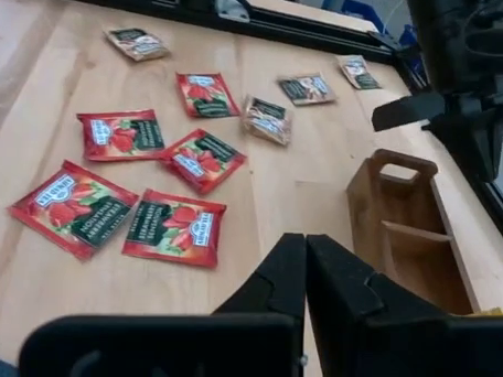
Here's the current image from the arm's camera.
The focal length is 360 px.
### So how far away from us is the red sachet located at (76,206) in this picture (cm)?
28.3 cm

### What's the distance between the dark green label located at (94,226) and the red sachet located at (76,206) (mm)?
23 mm

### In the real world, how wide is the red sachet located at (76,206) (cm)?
7.2 cm

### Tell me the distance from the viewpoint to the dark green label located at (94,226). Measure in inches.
10.9 in

